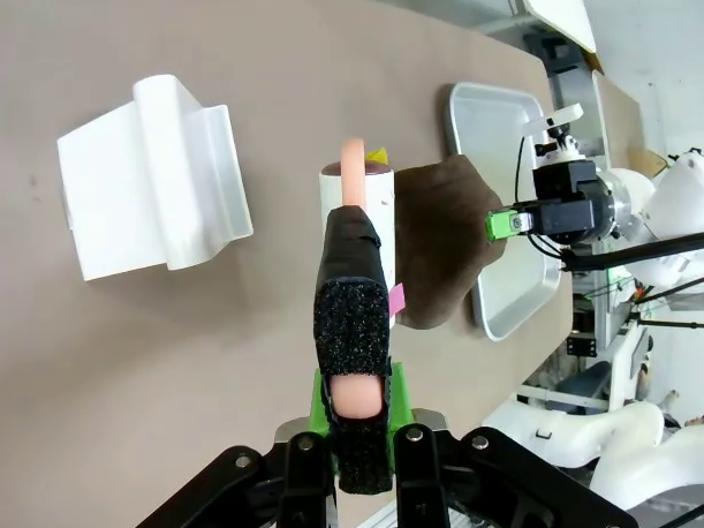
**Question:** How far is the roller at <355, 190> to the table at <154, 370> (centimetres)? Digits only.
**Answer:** 23.2

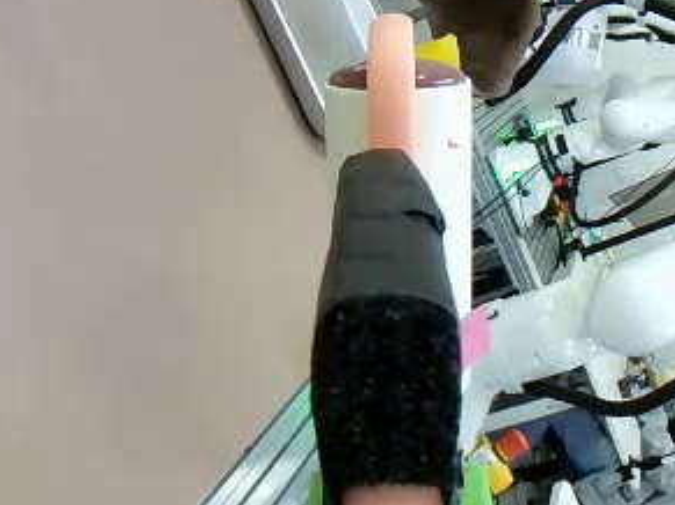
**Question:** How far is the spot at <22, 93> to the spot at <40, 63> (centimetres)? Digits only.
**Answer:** 3.2

